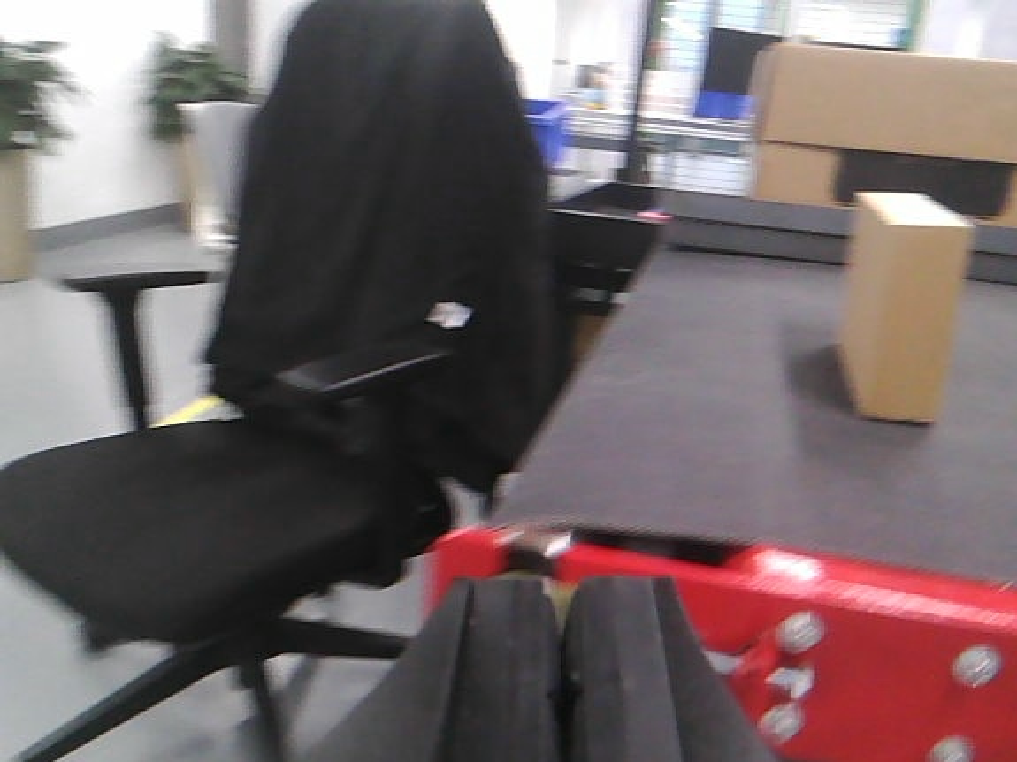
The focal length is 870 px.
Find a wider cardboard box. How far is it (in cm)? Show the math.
Location: (1012, 131)
Edges: (932, 191), (943, 57)
Size in pixels = √((943 - 932)² + (191 - 57)²) = 134 px
Real size ≈ 17.2 cm
Distance from the camera = focal length · real size / size in pixels = 870 · 17.2 / 134 = 111.7 cm
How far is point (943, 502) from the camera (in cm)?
53.1
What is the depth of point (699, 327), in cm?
87.8
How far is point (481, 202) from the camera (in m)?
1.24
